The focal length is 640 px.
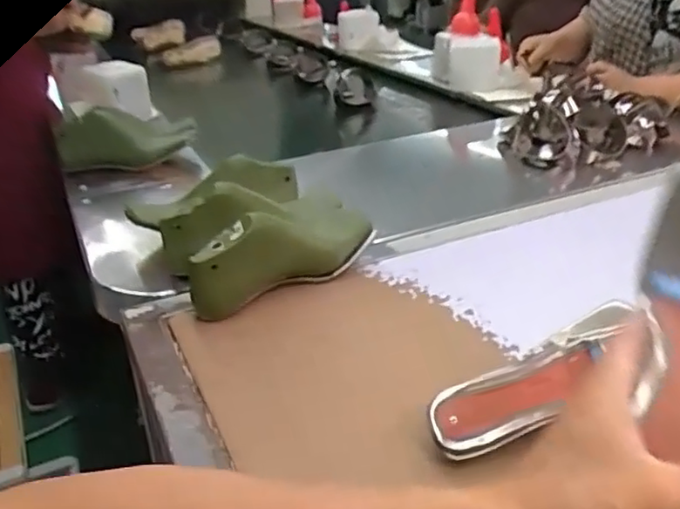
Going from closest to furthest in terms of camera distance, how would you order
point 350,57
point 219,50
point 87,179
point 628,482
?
point 628,482
point 87,179
point 350,57
point 219,50

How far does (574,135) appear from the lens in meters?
1.132

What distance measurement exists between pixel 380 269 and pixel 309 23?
179.5 centimetres

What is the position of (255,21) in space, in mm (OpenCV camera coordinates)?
(-316, -875, 2411)

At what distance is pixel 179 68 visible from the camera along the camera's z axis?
2.202 meters

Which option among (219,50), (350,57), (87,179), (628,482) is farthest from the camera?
(219,50)

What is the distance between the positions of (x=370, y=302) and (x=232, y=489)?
0.457m

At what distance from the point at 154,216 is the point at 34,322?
1.028 metres

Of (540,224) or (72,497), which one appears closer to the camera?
(72,497)

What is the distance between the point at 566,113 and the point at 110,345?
4.083ft

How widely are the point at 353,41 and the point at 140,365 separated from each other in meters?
1.549

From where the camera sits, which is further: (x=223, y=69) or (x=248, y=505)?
(x=223, y=69)

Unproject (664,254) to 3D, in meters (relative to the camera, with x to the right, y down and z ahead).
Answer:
(0.202, 0.000, 0.399)

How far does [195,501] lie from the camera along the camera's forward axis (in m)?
0.295

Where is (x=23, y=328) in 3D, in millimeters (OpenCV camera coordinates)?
(-799, 186, 1621)

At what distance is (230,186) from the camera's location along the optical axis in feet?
2.568

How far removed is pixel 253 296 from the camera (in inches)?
28.21

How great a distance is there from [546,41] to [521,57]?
7.6 cm

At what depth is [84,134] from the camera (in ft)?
3.674

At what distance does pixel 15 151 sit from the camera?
1.230 meters

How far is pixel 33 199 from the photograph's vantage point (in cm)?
131.7

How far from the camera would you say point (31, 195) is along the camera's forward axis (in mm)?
1309
